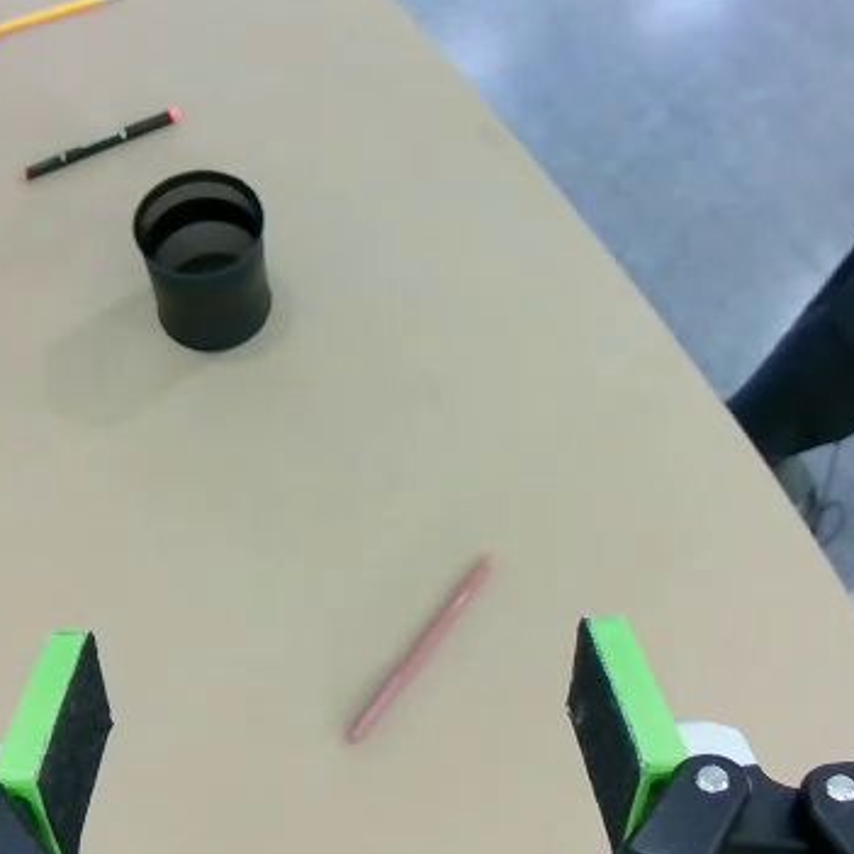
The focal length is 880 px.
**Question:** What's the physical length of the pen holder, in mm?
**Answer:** 121

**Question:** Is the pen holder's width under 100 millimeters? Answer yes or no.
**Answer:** Yes.

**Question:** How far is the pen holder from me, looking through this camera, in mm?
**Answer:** 583

